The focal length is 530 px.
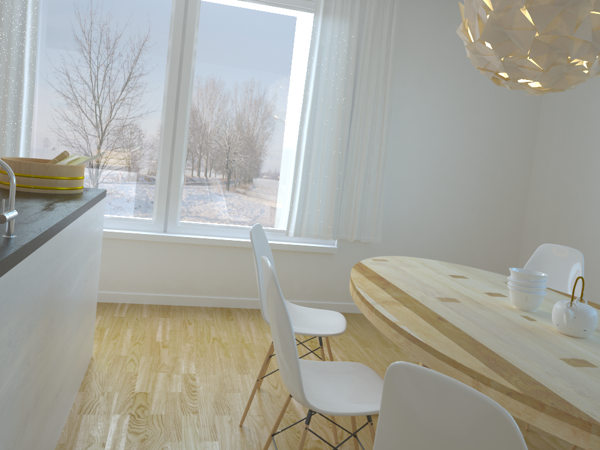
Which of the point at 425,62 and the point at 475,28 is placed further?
the point at 425,62

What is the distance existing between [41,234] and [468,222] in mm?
3761

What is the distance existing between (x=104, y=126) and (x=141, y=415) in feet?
7.44

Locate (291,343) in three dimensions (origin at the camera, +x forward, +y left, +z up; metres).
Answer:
(1.66, 0.03, -0.36)

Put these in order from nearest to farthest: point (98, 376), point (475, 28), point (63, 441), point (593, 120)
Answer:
point (475, 28) < point (63, 441) < point (98, 376) < point (593, 120)

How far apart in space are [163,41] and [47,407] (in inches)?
112

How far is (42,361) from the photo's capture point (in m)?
1.75

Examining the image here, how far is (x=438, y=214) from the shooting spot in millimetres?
4525

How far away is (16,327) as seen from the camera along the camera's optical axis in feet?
4.57

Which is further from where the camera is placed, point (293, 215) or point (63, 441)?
point (293, 215)

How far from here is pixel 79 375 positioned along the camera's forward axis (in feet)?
8.62

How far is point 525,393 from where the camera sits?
1368 millimetres

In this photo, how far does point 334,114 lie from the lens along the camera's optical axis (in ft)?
13.5

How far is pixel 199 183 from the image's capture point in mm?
4137

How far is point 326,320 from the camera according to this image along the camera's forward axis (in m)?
2.67

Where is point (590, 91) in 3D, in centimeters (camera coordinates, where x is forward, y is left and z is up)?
(404, -223, 102)

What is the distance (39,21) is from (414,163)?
304 centimetres

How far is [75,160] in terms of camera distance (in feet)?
9.03

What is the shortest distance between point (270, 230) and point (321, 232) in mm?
419

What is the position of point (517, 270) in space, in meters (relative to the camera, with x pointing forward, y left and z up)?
(2.29, -0.93, -0.19)

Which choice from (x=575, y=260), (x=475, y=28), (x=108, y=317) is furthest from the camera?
(x=108, y=317)

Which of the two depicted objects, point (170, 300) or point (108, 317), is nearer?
point (108, 317)

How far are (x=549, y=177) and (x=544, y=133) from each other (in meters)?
0.40
